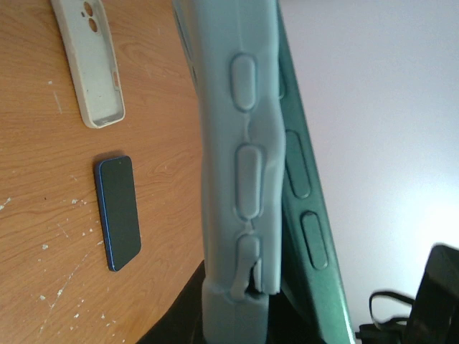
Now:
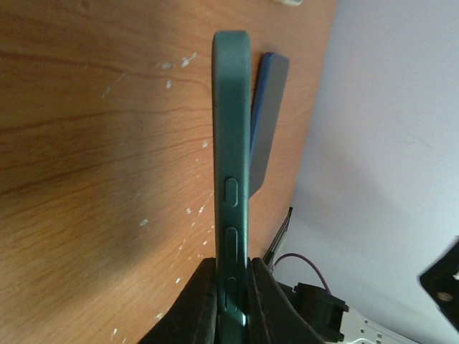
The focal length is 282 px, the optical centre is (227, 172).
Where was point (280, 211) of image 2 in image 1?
[195, 260]
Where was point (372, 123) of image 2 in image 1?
hidden
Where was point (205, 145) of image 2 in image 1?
[46, 246]
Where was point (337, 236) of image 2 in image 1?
hidden
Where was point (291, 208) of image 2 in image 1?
hidden
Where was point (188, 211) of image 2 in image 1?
[43, 298]
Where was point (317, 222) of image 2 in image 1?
hidden
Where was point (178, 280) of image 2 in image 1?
out of view
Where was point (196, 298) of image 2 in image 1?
on the gripper
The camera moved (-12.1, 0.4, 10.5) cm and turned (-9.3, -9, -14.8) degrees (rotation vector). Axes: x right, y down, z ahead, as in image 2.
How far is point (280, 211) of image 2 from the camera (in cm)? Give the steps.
Match in image 1: (195, 260)
Lens distortion: small
Without the rotation = (195, 260) rotated by (9.3, 9, 14.8) degrees = (225, 207)
Disparity in x = 225 - 280 = -55 px
Pixels from centre = 225 - 227 = -2 px
Depth = (focal length · move right - pixels from centre · move ahead) / disparity = (282 · (-12.1) - (-2) · 10.5) / (-55) = (-3412.2 - (-21)) / (-55) = -3391.2 / (-55) = 61.7 cm
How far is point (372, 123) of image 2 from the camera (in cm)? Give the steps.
Match in image 1: hidden, so can't triangulate
Estimated depth ≈ 65.6 cm
